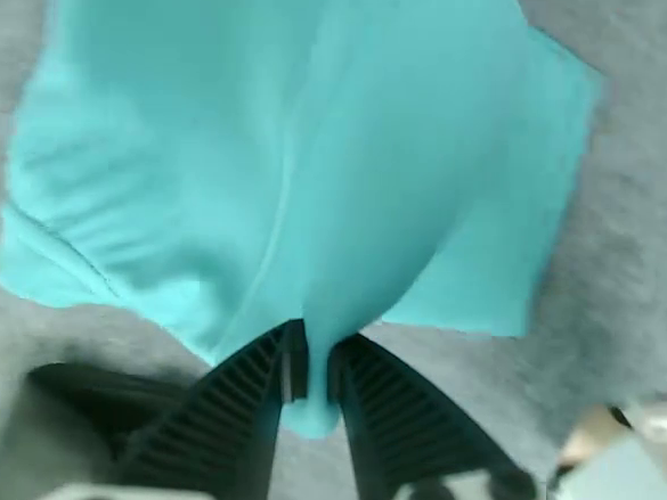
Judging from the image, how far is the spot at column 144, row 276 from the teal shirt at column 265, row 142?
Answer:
Somewhere around 7.0 cm.
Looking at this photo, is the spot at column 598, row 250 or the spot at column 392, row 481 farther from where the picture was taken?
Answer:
The spot at column 598, row 250 is the more distant one.
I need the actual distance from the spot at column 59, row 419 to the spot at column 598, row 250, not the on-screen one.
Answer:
Roughly 23.3 cm in a straight line.
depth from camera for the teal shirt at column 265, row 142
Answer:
It's roughly 18.8 cm from the lens.
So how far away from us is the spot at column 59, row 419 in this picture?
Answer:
Its depth is about 21.8 cm.
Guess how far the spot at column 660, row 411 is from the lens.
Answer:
Somewhere near 22.1 cm.
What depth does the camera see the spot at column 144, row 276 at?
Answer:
That's 20.0 cm.
